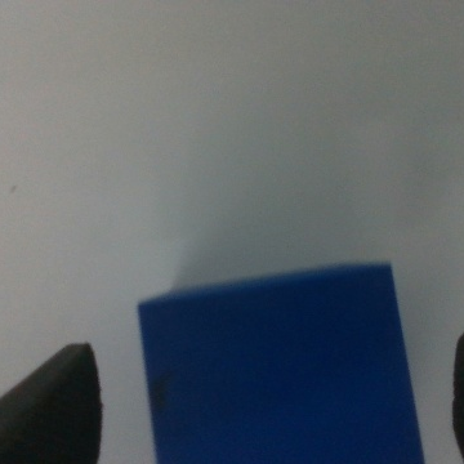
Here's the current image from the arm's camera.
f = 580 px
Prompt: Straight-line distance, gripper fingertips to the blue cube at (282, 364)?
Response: About 0.4 cm.

